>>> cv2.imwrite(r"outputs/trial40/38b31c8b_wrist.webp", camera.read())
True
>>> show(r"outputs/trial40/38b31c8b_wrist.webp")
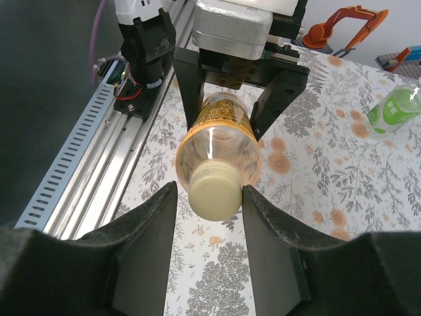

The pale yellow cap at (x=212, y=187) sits 13.8 cm from the camera.
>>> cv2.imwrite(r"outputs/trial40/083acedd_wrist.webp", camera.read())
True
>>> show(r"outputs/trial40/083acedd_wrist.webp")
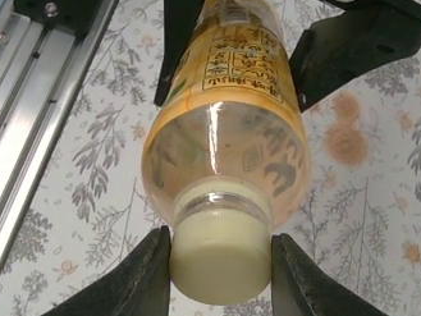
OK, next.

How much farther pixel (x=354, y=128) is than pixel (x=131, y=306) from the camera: 41.2 cm.
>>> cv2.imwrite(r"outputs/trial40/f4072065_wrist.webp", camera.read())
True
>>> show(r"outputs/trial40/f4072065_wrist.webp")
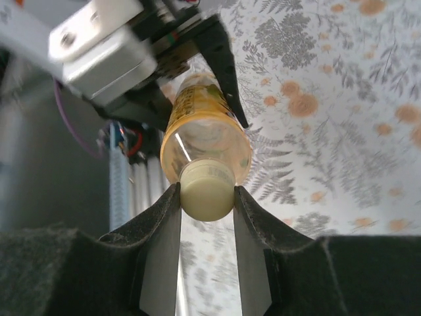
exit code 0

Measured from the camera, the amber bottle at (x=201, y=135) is 16.6 cm away.
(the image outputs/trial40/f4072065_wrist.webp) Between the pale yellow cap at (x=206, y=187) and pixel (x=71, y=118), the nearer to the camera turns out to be the pale yellow cap at (x=206, y=187).
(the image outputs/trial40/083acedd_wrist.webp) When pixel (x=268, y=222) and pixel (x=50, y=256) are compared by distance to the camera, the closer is pixel (x=268, y=222).
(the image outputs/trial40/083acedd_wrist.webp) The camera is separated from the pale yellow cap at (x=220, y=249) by 13.5 cm.
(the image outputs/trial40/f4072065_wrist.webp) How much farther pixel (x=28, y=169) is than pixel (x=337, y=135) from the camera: 26.7 cm.
